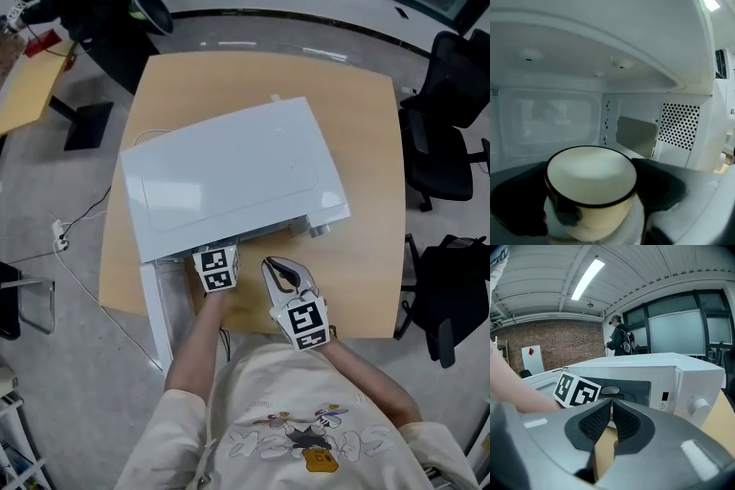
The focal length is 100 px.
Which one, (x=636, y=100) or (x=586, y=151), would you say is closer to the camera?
(x=586, y=151)

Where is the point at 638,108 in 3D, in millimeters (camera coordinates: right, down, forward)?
(55, -28, 208)

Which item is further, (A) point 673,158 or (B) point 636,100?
(B) point 636,100

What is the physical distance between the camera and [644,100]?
0.641ft

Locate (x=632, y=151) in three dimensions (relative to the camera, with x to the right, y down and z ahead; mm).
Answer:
(44, 64, 222)

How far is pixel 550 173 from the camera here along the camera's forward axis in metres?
0.071

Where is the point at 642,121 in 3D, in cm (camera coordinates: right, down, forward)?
(5.9, -0.1, 20.2)

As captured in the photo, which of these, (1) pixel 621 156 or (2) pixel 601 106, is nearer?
(1) pixel 621 156

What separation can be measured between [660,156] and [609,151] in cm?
11.2

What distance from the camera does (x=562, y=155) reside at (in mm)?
88

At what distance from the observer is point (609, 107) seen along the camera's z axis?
11.18 inches

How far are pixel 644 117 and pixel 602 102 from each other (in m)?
0.154

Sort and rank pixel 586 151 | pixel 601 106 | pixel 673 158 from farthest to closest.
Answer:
pixel 601 106
pixel 673 158
pixel 586 151

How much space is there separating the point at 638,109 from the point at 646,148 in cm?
7.7

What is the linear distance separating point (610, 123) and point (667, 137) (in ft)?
0.509

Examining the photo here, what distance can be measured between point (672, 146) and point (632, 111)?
0.342 ft

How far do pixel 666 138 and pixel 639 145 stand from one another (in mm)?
59

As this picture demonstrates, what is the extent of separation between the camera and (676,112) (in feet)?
0.492

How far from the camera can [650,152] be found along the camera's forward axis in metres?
0.189

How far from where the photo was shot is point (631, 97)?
0.221 metres

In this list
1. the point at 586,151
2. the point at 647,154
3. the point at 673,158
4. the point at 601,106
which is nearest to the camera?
the point at 586,151

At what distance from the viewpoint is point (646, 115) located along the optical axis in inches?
7.68

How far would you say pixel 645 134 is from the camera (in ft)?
0.645
